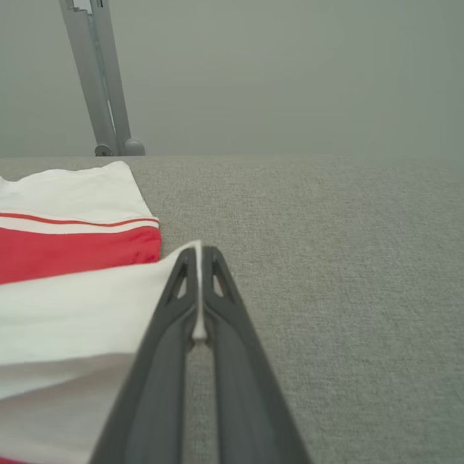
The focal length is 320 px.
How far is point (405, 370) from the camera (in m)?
0.155
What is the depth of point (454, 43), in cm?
44.1
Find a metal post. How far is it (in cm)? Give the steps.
Location: (98, 77)
Edges: (79, 83), (120, 73)
Span in pixels = sqrt((120 - 79)**2 + (83 - 73)**2) = 42 px
True span ~ 7.2 cm
Distance = focal length * true span / span in pixels = 320 * 7.2 / 42 = 54.9 cm
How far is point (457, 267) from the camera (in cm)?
20.5
